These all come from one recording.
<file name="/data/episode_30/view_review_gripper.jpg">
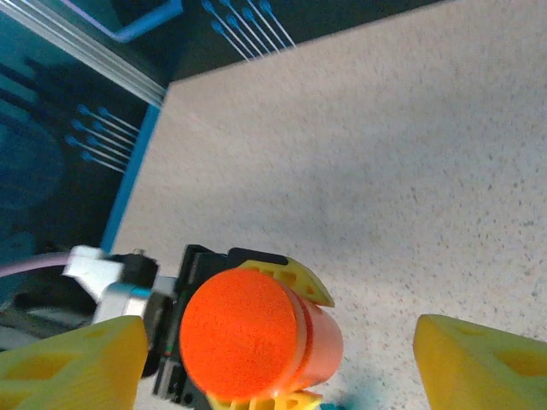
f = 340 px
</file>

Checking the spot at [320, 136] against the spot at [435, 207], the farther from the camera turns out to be the spot at [320, 136].
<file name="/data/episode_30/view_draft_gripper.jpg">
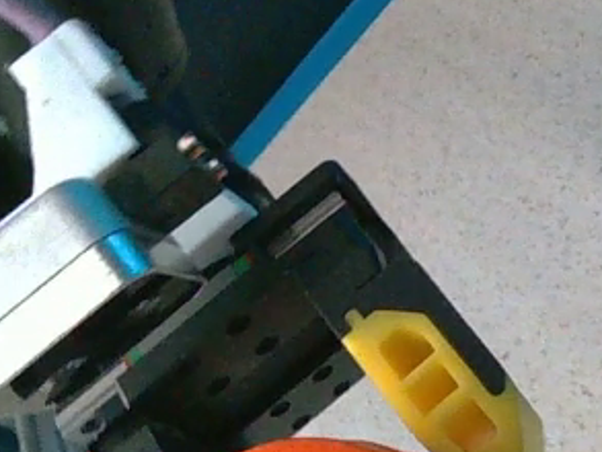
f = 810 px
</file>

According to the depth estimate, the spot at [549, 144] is 54.2 cm from the camera.
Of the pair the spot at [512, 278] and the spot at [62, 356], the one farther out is the spot at [512, 278].
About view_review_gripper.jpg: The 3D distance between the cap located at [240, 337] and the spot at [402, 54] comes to 42.9 cm.
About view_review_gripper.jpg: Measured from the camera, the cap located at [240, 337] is 13.0 cm away.
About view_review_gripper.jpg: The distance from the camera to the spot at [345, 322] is 36.2 cm.
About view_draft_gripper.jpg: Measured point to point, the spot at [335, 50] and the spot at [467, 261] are 35.8 cm apart.
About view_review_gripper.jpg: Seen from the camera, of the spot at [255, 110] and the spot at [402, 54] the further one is the spot at [255, 110].
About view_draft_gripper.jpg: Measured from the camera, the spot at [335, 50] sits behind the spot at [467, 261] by 28.3 cm.
